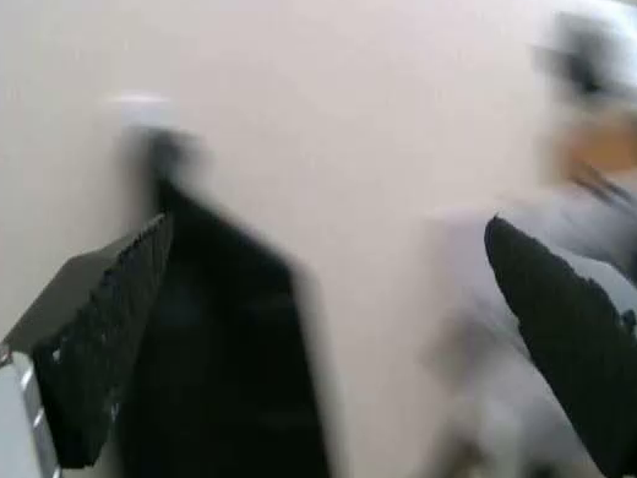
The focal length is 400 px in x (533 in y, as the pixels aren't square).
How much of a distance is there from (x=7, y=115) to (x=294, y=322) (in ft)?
1.070

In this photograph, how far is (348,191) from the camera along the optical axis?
583 millimetres

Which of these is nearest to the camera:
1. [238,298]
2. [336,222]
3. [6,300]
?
[6,300]

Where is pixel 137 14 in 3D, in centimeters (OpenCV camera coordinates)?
(-19.1, -17.8, 40.5)

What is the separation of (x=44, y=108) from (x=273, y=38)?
27.6 cm

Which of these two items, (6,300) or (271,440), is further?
(271,440)

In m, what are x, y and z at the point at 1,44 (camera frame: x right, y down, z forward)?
(-0.279, -0.128, 0.330)

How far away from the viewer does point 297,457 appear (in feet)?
1.543

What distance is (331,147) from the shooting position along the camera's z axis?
567 millimetres

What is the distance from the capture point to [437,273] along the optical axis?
0.706m

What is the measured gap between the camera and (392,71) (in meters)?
0.664

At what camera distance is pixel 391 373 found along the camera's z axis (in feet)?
2.032

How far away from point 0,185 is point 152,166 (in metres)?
0.132

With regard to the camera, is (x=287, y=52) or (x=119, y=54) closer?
(x=119, y=54)

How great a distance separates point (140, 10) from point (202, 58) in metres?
0.074

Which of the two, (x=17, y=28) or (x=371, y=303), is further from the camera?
(x=371, y=303)

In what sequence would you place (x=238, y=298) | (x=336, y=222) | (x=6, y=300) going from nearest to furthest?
(x=6, y=300), (x=238, y=298), (x=336, y=222)

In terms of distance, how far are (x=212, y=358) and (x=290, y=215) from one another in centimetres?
17.3

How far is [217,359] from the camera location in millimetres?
418

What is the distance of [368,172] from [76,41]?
400 mm

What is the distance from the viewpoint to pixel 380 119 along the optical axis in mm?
636

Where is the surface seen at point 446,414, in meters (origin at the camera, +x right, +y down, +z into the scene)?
(0.219, 0.227, 0.701)

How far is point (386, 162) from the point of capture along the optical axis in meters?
0.639
